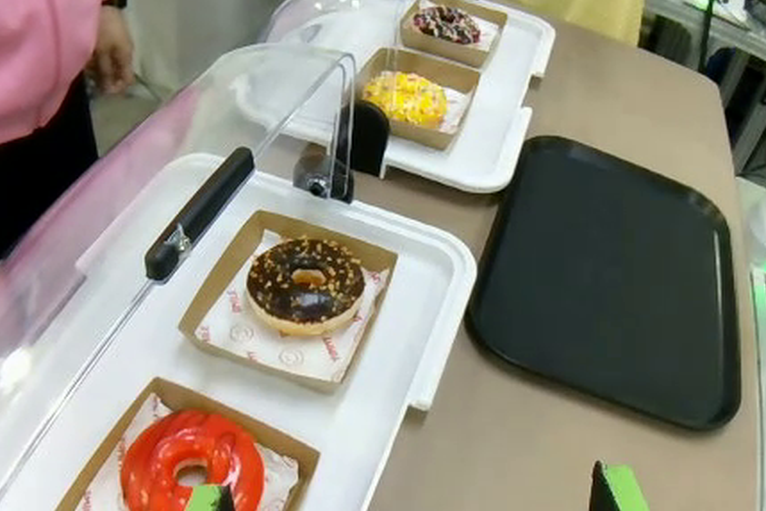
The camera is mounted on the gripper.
- Which one's nearer, the black tray near (x=604, y=290) or the donut near (x=306, y=281)?
= donut
- open gripper how much for the donut near (x=306, y=281) in m? Digits only.
= 0.092
